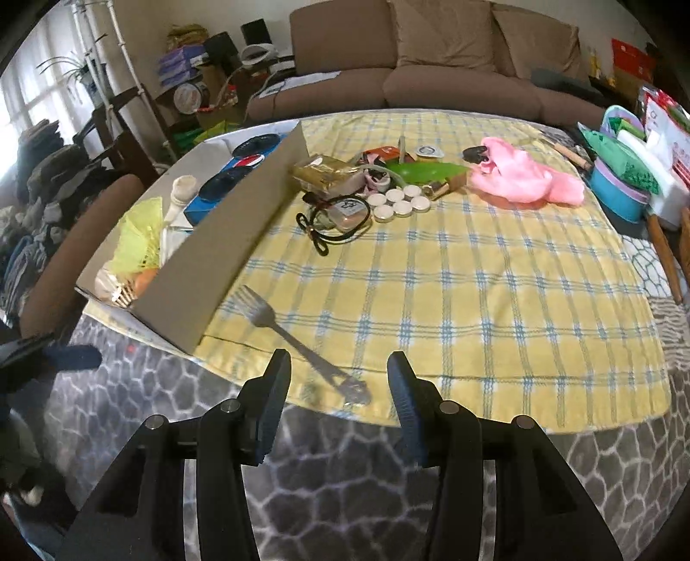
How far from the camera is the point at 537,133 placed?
33.3 cm

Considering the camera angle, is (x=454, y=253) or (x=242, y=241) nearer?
(x=454, y=253)

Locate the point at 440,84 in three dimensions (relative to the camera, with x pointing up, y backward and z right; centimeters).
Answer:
(75.0, -72.2, 38.1)

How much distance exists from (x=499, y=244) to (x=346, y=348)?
16.4 cm

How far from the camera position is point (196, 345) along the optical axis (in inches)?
7.80

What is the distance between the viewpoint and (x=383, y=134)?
1.258 feet

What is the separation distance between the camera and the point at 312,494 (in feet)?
0.399

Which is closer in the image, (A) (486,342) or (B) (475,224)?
(A) (486,342)

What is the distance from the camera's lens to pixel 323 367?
0.172 metres

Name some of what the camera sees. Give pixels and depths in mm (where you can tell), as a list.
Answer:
- chair (78, 229)
- gold pack (326, 173): 269 mm
- metal fork (293, 341): 187 mm
- cardboard box (224, 242): 210 mm
- pink cloth (526, 177): 215 mm
- yellow checked cloth (475, 302): 178 mm

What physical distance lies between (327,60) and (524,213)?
1.538 meters

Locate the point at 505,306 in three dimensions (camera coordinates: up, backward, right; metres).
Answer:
(-0.015, -0.170, 0.125)

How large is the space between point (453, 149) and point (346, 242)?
24.0 cm

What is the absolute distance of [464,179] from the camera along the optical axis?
9.78 inches

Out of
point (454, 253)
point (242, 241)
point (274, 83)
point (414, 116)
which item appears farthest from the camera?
point (274, 83)

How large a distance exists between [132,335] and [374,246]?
27.5 cm

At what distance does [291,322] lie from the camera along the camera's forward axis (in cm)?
19.8

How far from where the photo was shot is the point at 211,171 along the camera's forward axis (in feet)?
1.276
